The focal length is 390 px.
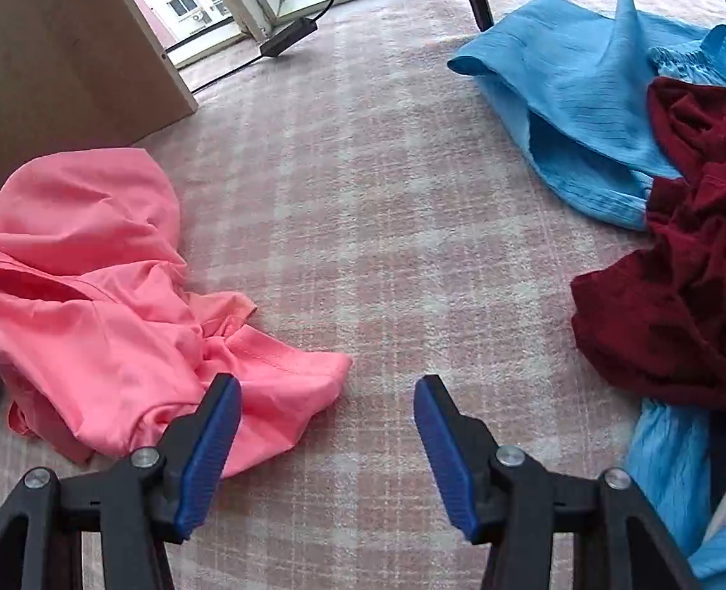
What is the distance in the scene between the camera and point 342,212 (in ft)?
0.792

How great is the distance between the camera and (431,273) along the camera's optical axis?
210 millimetres

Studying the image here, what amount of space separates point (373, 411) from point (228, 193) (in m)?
0.198

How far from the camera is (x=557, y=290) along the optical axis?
0.615ft

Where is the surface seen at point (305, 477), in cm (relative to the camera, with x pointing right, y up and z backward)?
(-2.8, -9.4, -18.3)

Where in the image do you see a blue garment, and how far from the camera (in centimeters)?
(578, 112), 20.0 centimeters

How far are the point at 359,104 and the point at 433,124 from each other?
0.066m

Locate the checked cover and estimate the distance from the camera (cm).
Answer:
(357, 175), 25.0 cm

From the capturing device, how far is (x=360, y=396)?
0.193m

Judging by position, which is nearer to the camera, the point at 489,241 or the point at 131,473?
the point at 131,473

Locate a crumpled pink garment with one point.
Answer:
(85, 289)

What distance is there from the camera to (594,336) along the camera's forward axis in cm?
14.7

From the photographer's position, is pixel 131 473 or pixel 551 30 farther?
pixel 551 30

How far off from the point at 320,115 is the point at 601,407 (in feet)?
0.922

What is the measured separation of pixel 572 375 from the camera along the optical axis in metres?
0.169

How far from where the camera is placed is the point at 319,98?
29.8cm

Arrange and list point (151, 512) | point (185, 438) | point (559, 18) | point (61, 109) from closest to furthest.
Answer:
point (151, 512) < point (185, 438) < point (559, 18) < point (61, 109)

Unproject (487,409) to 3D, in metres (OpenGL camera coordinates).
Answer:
(0.061, -0.055, -0.176)

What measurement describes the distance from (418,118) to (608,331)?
0.193 meters

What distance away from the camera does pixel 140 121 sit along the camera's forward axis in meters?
0.354
